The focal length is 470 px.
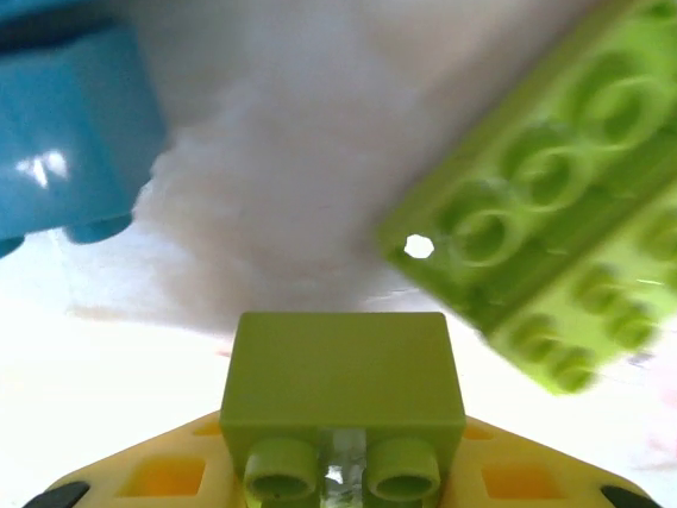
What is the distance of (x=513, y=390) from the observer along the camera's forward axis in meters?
0.139

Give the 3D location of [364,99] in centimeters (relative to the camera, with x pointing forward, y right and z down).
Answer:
(8.7, 0.5, -2.9)

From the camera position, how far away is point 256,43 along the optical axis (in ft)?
0.260

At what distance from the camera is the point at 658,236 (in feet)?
0.299

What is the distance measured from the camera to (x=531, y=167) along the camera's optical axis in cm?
8.6

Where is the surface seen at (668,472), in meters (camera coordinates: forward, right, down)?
(0.182, 0.131, 0.087)

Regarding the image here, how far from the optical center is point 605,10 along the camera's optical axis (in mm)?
78

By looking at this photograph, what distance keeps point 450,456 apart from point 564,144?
0.190ft

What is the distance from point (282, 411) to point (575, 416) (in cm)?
12.7

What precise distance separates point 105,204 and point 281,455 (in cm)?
3.9

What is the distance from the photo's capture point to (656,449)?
0.559ft

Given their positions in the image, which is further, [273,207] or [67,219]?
[273,207]

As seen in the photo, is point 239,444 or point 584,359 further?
point 584,359

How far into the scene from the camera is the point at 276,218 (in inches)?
3.81

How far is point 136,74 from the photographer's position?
72 mm

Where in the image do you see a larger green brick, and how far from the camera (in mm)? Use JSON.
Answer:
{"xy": [574, 213], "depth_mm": 95}

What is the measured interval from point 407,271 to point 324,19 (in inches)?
1.88

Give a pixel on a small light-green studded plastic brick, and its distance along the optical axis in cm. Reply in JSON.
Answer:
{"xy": [342, 392], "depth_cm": 6.6}

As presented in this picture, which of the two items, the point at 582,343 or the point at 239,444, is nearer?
the point at 239,444
